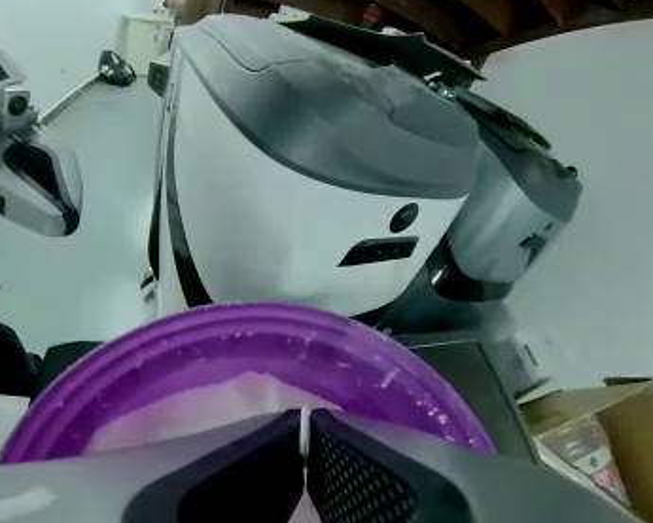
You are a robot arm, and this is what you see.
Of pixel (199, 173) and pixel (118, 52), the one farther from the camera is pixel (118, 52).
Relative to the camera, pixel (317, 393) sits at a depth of 0.122 meters.
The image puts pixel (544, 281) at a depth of 0.994 meters.
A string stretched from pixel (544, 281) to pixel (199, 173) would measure 1.237 meters.
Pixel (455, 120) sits 0.332 meters from the camera.
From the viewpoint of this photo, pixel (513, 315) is 1.103 meters away.
